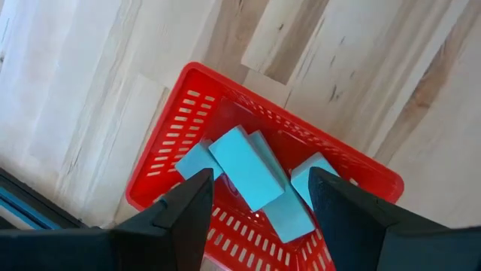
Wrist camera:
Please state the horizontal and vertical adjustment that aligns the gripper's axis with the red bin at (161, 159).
Move the gripper 7.3 cm to the left and 2.4 cm down.
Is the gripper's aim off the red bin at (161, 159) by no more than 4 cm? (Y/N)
N
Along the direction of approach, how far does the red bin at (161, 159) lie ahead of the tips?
The red bin at (161, 159): 7.4 cm.
